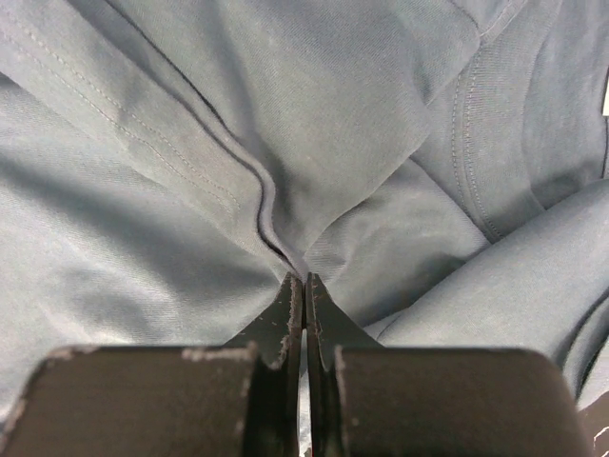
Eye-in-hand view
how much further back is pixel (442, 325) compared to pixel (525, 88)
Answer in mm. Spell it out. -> Twenty-seven millimetres.
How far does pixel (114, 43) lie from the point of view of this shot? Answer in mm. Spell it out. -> One hundred twenty-eight millimetres.
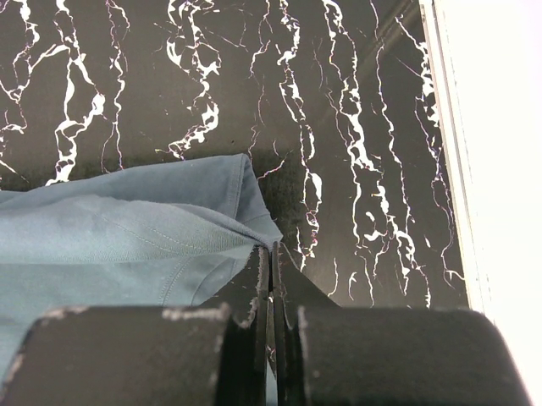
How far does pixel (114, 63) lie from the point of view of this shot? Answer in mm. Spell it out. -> Three hundred twenty-one millimetres.
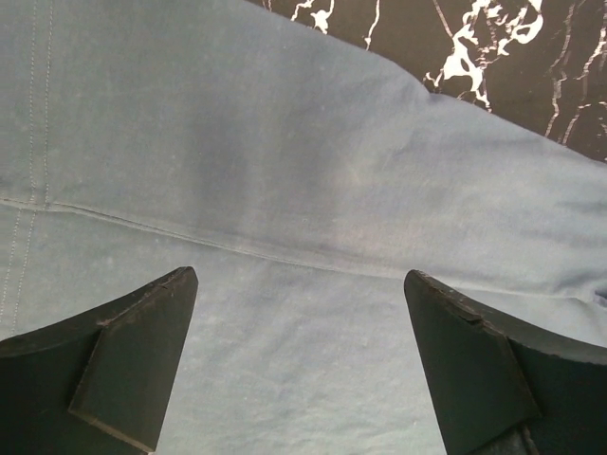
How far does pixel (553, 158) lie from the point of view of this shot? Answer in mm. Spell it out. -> Two hundred fifty-four millimetres.
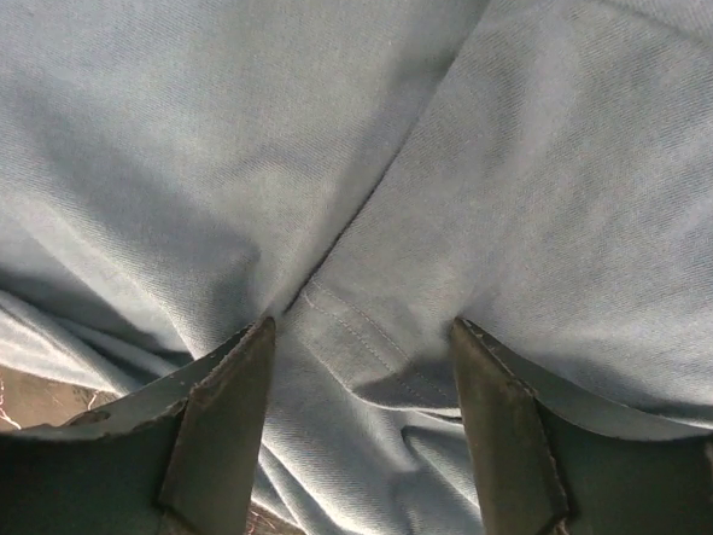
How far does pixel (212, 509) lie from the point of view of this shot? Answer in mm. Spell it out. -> Eighty-eight millimetres.
